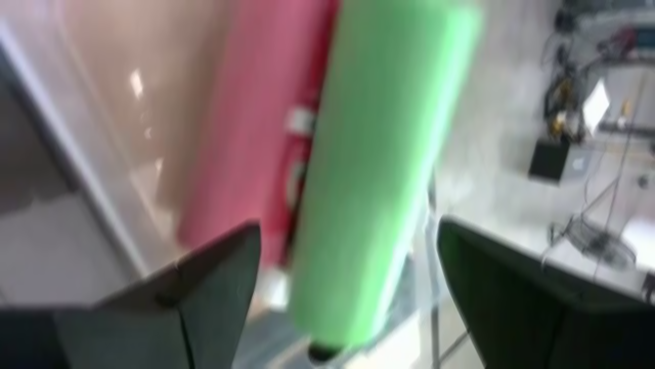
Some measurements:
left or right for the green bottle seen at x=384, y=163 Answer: Hmm, right.
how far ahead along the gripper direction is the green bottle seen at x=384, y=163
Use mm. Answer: 23 mm forward.
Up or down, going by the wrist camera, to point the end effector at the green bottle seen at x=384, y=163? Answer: Nudge it up.
